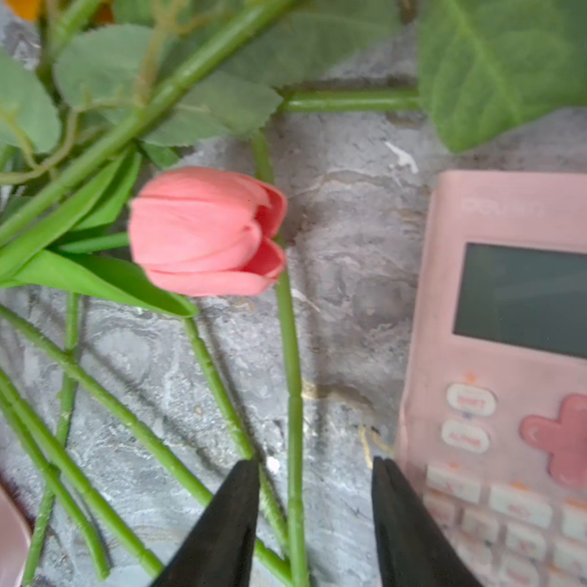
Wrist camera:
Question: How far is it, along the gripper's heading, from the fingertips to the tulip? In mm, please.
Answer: 25 millimetres.

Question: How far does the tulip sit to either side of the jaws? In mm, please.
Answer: Left 31 millimetres.

